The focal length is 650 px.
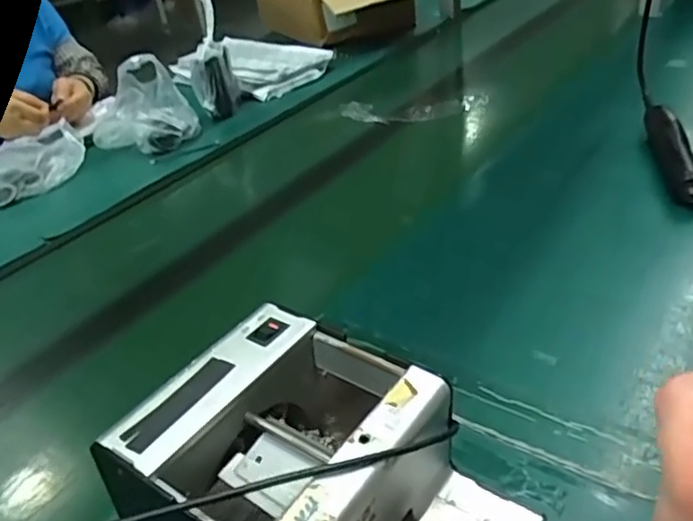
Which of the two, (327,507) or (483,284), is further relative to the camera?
(483,284)

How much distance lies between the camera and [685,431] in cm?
16.2

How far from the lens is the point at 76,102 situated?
3.783ft

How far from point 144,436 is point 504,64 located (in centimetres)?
160.5

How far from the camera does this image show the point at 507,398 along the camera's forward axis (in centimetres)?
50.0

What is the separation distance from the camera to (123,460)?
0.294 meters

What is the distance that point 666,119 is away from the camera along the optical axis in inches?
31.87

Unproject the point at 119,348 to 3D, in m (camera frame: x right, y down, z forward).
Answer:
(-0.261, 0.102, 0.751)

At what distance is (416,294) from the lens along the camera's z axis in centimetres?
121.4

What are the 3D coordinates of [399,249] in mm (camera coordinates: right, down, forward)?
(94, -20, 1170)

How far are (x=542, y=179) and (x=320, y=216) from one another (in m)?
0.379

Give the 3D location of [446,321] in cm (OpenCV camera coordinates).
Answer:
(18.7, 11.3, 121.9)

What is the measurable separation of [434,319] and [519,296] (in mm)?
161

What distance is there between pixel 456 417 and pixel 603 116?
23.52 inches

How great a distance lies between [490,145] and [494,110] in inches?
2.18

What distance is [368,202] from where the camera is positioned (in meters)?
1.115

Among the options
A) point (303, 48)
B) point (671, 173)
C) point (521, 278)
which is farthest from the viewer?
point (303, 48)

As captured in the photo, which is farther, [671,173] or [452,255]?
[452,255]

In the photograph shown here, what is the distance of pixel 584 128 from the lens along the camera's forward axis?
92.9 cm

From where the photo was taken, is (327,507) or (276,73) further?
(276,73)

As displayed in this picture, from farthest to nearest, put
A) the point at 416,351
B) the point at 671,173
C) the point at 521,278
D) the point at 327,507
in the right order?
the point at 521,278 > the point at 671,173 > the point at 416,351 > the point at 327,507

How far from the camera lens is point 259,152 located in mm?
1145

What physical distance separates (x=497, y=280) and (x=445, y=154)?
270 mm
